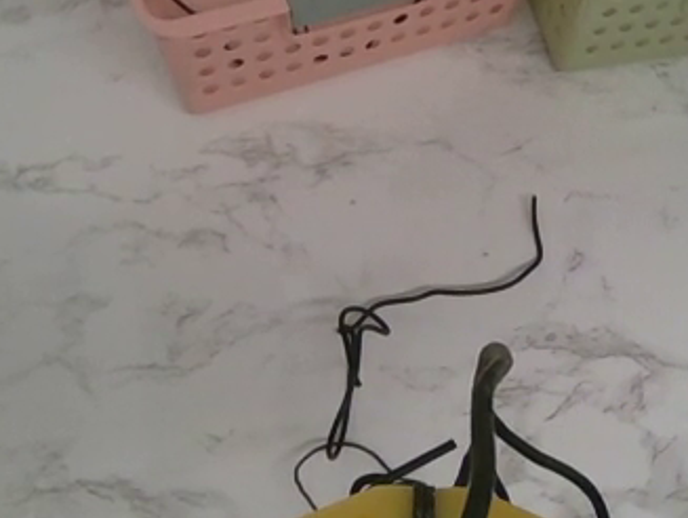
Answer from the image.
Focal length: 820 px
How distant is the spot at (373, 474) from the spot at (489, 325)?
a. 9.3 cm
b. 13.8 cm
a.
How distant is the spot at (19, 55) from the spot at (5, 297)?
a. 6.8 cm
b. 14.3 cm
b.
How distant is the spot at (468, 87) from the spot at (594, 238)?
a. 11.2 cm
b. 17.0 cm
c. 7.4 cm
a.
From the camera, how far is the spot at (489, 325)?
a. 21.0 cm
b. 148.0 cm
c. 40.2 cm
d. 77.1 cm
c.
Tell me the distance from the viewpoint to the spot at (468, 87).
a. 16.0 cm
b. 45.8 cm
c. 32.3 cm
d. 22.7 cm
b.
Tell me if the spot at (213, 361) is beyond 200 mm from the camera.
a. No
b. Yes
b.
